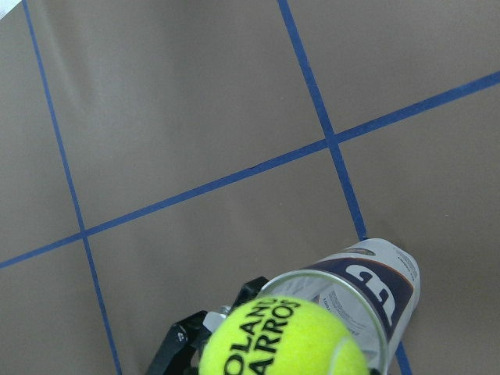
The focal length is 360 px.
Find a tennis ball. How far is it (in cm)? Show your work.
Pixel: (273, 335)
Edges: (212, 335), (350, 335)
Span in the image = 350 − 212 = 138 px
True span ≈ 5.2 cm
Distance from the camera = focal length × true span / span in the image = 360 × 5.2 / 138 = 13.6 cm
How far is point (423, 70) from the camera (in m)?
0.338
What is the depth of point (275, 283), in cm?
23.1
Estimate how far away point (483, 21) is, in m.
0.315
